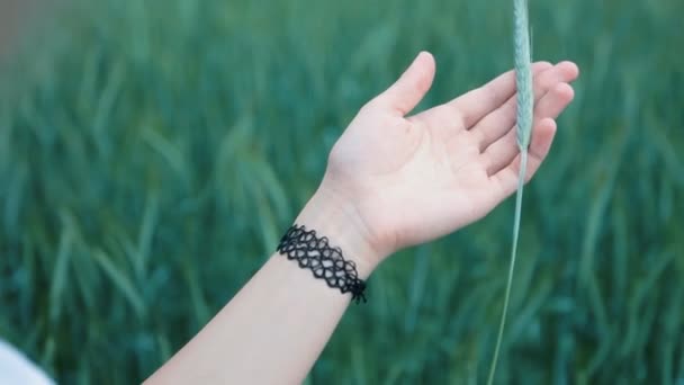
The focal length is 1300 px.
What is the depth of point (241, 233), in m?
0.995
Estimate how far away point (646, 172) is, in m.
0.964
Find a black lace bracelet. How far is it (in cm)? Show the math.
Position in the image: (322, 260)
Edges: (285, 233), (365, 295)
Span in the image = sqrt((365 - 285)^2 + (295 - 233)^2) = 101 px
True span ≈ 5.9 cm
Distance = focal length * true span / span in the image = 1300 * 5.9 / 101 = 75.9 cm
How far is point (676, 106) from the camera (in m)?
0.976
